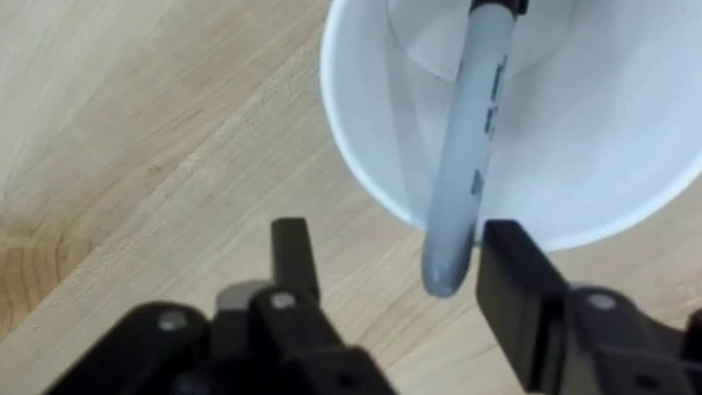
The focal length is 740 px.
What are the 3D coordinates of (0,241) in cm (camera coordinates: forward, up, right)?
(31.5, -2.0, -15.6)

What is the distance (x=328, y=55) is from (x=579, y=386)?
0.284 feet

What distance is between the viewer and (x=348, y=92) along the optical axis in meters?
0.179

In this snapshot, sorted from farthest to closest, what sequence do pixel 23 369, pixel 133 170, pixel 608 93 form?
1. pixel 23 369
2. pixel 133 170
3. pixel 608 93

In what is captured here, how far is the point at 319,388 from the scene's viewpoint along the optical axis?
95 millimetres

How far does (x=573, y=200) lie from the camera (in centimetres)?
19.1

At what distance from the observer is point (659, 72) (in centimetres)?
19.3

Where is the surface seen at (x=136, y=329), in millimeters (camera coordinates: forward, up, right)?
(112, -21, -33)

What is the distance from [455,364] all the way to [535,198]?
149 millimetres

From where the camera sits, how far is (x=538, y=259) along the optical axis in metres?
0.151

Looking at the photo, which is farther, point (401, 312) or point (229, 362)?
point (401, 312)

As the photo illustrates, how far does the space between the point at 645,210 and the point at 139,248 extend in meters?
0.210

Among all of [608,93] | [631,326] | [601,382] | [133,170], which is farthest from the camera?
[133,170]

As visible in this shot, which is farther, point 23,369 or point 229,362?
point 23,369

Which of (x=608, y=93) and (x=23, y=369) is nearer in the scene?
(x=608, y=93)

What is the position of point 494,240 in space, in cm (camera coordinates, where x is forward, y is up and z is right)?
(16.3, -0.9, 3.0)

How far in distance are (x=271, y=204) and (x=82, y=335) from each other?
0.380ft

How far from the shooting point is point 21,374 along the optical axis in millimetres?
345

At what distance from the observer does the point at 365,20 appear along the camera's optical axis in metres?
0.195

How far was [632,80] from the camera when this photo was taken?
20.4 centimetres

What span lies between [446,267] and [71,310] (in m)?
0.221

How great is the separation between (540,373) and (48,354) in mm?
269

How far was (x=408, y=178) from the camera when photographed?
192mm
